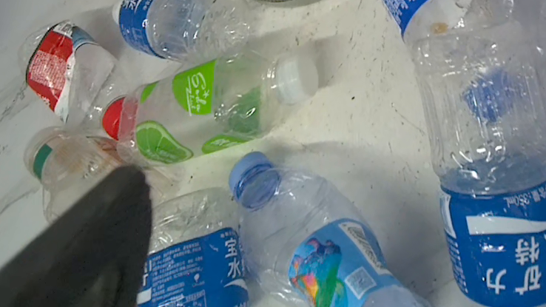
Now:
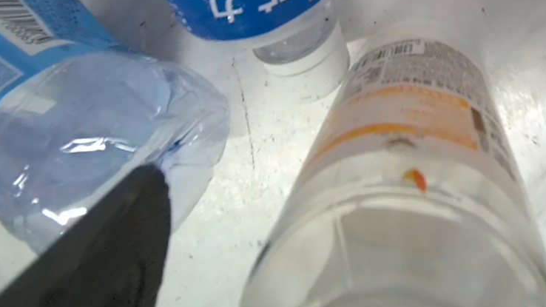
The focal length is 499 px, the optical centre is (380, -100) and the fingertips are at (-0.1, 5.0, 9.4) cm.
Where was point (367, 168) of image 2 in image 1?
out of view
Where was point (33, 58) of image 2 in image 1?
[379, 276]
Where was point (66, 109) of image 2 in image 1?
out of view
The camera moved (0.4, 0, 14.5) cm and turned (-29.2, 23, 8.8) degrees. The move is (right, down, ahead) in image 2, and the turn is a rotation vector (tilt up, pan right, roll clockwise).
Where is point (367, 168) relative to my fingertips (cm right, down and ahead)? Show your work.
Match in image 1: out of view, so can't triangulate
Depth ≈ 9.3 cm
Right of the camera ≈ -0.2 cm
Down from the camera ≈ 4.7 cm
Offset = (right, down, depth) - fingertips = (-0.2, 4.7, 9.3) - (-0.1, 5.0, 9.4) = (-0.1, -0.3, -0.1) cm
Would closing now pinch that exact spot? yes
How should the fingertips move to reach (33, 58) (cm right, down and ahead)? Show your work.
Match in image 1: (379, 276)
Lens distortion: small
Corrected for the turn = (379, 276) rotated by (29.2, -23, -8.8) degrees = (219, -12)
Disparity in x = 219 - 33 = 186 px
Pixels from centre = 219 - 380 = -161 px
Depth = (focal length · move right - pixels from centre · move ahead) / disparity = (499 · 0.4 - (-161) · 14.5) / 186 = (199.6 - (-2334.5)) / 186 = 2534.1 / 186 = 13.6 cm
Right of the camera ≈ -9.5 cm
Down from the camera ≈ 4.0 cm
Offset = (right, down, depth) - fingertips = (-9.5, 4.0, 13.6) - (-0.1, 5.0, 9.4) = (-9.4, -1.0, 4.2) cm
Would closing now pinch that exact spot? no
